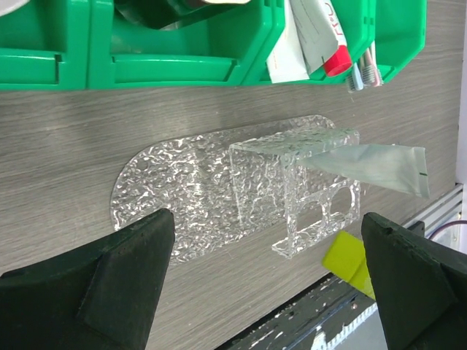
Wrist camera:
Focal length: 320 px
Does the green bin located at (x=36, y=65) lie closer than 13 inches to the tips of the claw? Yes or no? yes
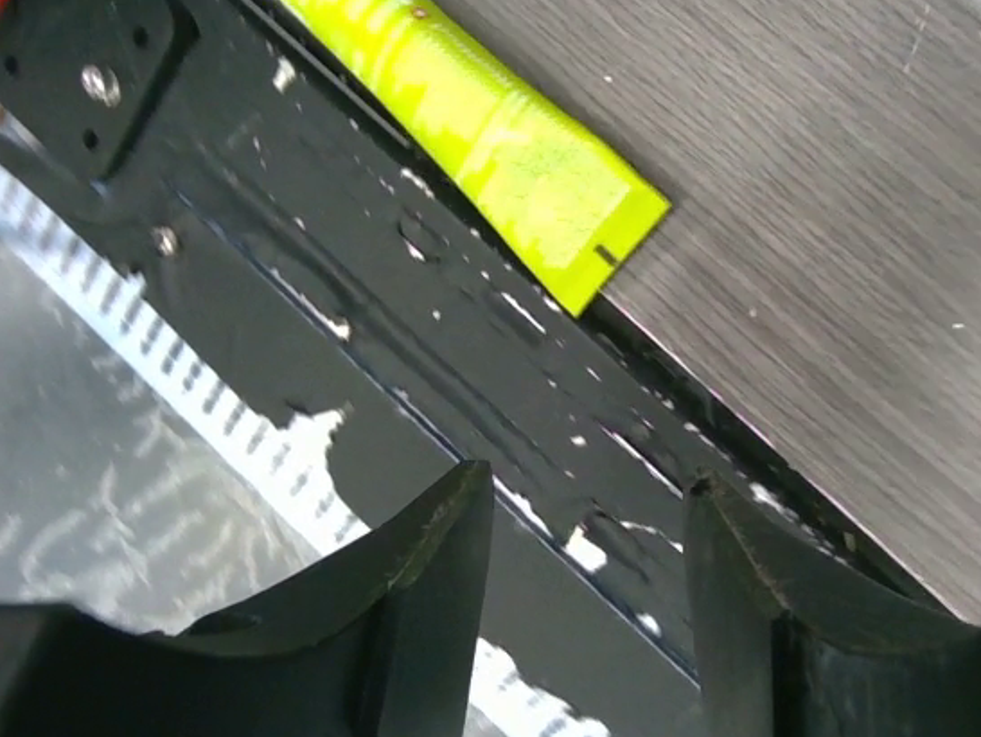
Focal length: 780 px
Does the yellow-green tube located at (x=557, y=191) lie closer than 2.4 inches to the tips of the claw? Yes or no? no
